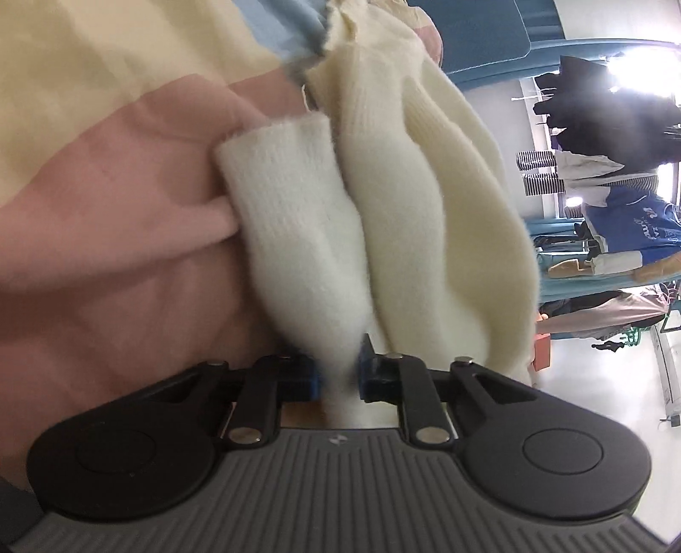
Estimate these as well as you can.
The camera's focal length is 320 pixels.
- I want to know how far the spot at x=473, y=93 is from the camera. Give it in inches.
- 68.9 in
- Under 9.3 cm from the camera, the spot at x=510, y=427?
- yes
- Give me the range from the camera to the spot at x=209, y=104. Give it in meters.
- 0.099 m
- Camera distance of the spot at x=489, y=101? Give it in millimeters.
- 1737 mm
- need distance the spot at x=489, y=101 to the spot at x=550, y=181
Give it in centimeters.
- 71.0 cm
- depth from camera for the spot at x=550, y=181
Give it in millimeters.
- 1434 mm
